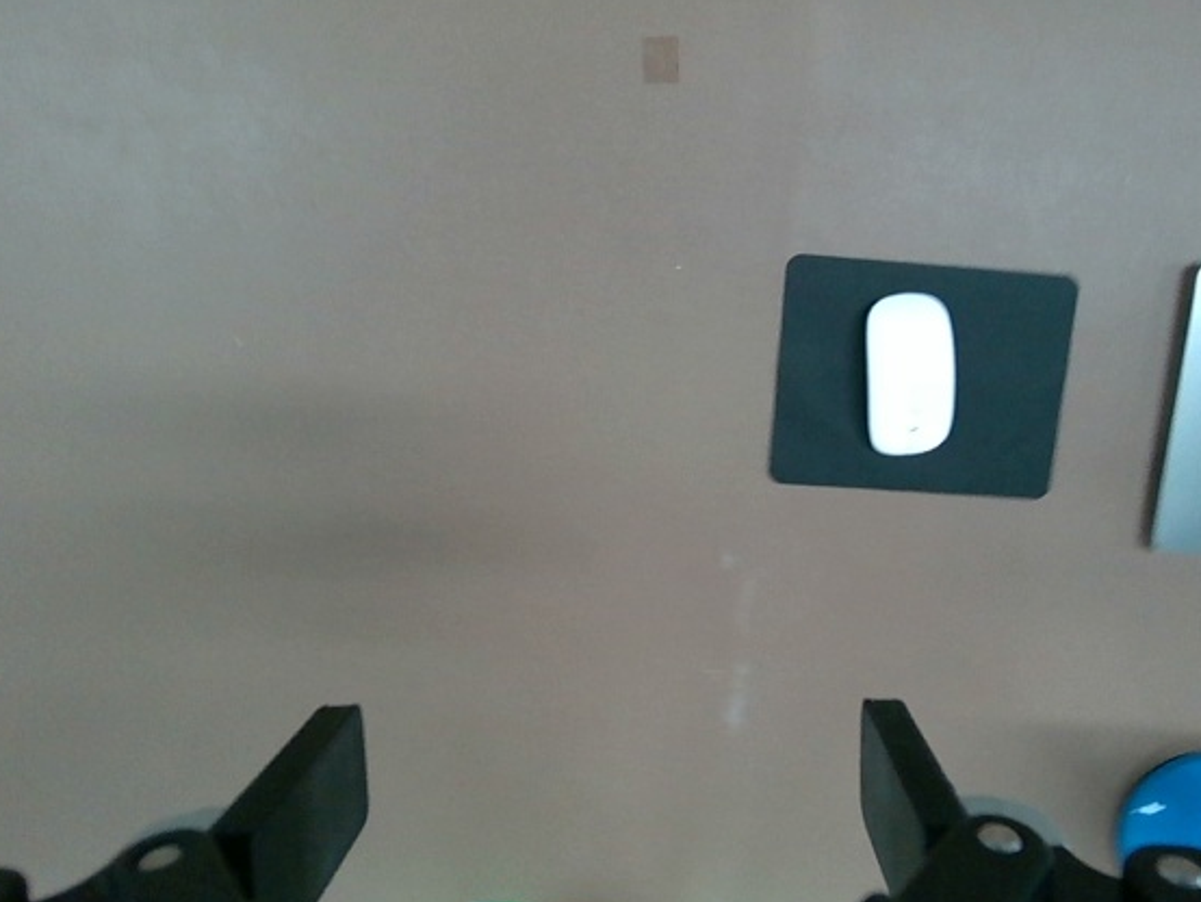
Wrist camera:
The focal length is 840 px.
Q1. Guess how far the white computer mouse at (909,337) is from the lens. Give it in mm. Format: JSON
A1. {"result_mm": 575}

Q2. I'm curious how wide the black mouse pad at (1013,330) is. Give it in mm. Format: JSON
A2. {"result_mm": 202}

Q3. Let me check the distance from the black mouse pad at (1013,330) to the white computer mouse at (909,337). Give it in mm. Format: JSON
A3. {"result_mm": 77}

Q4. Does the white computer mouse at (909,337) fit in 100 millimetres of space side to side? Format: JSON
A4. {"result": true}

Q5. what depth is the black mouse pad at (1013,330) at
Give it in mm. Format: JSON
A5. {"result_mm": 586}

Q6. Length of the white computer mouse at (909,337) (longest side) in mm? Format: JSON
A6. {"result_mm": 112}

